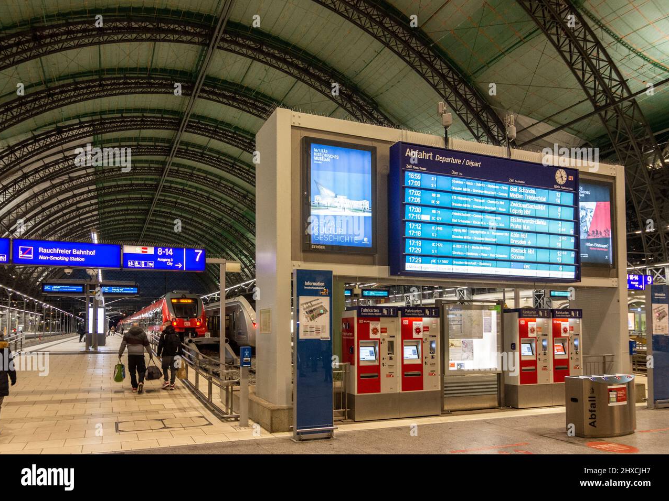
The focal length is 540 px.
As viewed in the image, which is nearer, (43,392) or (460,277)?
(460,277)

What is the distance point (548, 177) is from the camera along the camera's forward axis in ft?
38.8

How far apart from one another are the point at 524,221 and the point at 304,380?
6068mm

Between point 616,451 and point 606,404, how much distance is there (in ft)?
3.42

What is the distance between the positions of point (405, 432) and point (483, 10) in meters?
17.0

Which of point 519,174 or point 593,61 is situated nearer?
point 519,174

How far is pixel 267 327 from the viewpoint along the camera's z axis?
954 centimetres

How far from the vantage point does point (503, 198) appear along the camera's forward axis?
37.0ft

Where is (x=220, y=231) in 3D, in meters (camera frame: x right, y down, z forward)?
(-12.54, -2.11, 59.12)

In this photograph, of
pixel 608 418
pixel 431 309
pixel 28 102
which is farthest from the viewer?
pixel 28 102

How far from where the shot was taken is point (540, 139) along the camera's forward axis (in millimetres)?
24712

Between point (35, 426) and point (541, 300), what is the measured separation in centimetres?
2443

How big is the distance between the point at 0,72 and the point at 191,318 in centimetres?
1416

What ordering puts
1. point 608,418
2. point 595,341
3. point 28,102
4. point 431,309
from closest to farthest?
point 608,418, point 431,309, point 595,341, point 28,102

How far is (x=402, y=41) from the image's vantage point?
21.9 meters

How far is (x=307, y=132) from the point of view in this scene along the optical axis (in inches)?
389

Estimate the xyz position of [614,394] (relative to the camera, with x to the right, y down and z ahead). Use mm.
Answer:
(4411, 2276, 8443)

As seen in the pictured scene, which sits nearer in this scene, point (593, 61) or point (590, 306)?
point (590, 306)

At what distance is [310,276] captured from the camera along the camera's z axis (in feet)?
28.8

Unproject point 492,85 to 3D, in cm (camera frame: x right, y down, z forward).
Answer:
(662, -690, 2242)

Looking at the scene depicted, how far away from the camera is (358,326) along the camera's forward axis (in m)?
9.69

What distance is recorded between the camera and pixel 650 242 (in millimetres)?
24981

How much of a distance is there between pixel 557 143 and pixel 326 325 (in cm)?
2030
